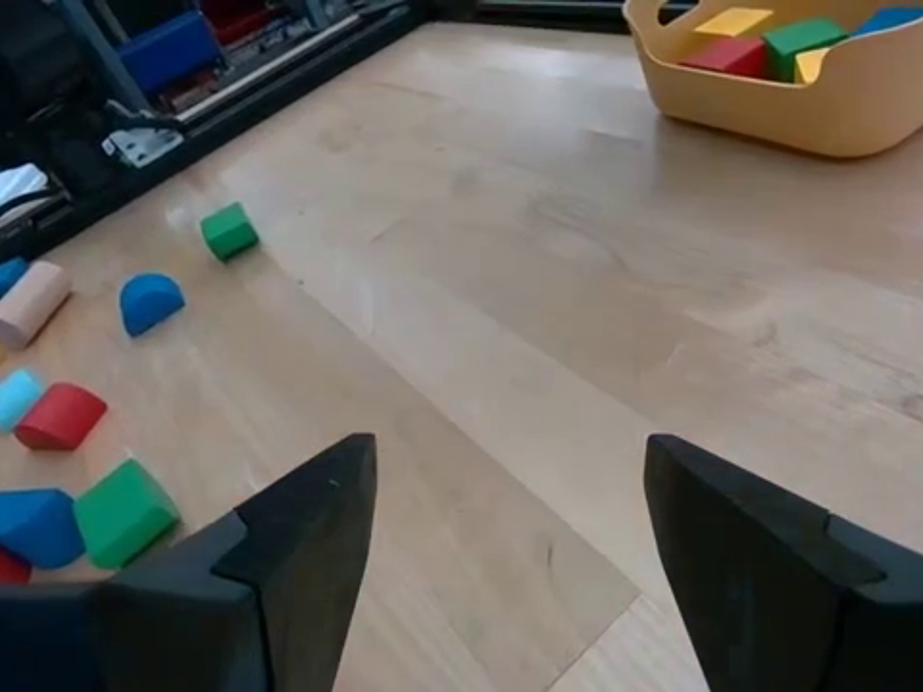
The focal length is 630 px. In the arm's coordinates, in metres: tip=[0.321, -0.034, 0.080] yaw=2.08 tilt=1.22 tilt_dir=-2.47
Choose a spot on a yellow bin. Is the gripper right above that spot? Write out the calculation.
Yellow bin: pixel (902, 70)
Where the gripper would land: (627, 650)
Error right in the picture ≈ 0.152 m
Error up in the picture ≈ 0.181 m
Picture right, in the arm's axes = (cos(yaw), sin(yaw)) = (cos(2.08), sin(2.08)) = (-0.487, 0.873)
Picture up, in the arm's axes = (-sin(yaw), cos(yaw)) = (-0.873, -0.487)
Move = error right * picture right + error up * picture up = 0.152 * (-0.487, 0.873) + 0.181 * (-0.873, -0.487) = (-0.232, 0.045) m
Target = tip + move = (0.321, -0.034) + (-0.232, 0.045) = (0.089, 0.011) m
Distance to move = sqrt((-0.232)^2 + 0.045^2) = 0.236 m
Lined up (within 0.02 m)? 0.236 >= 0.02, so no
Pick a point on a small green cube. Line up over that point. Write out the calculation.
Small green cube: pixel (227, 229)
Where the gripper would land: (627, 650)
Error right in the picture ≈ -0.192 m
Error up in the picture ≈ 0.278 m
Picture right, in the arm's axes = (cos(yaw), sin(yaw)) = (cos(2.08), sin(2.08)) = (-0.487, 0.873)
Picture up, in the arm's axes = (-sin(yaw), cos(yaw)) = (-0.873, -0.487)
Move = error right * picture right + error up * picture up = -0.192 * (-0.487, 0.873) + 0.278 * (-0.873, -0.487) = (-0.149, -0.303) m
Target = tip + move = (0.321, -0.034) + (-0.149, -0.303) = (0.172, -0.337) m
Distance to move = sqrt((-0.149)^2 + (-0.303)^2) = 0.338 m
Lined up before the move (within 0.02 m)? 0.338 >= 0.02, so no
